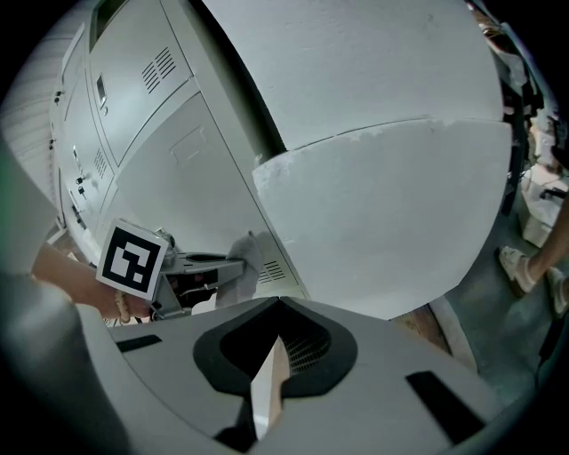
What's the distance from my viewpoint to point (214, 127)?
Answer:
146 millimeters
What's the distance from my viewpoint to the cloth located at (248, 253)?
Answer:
215 millimeters
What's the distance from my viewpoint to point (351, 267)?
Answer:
169 millimeters
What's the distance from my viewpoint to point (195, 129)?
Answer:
143 millimeters
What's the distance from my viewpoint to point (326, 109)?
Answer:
99 millimeters
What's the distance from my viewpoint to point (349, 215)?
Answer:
127 millimeters
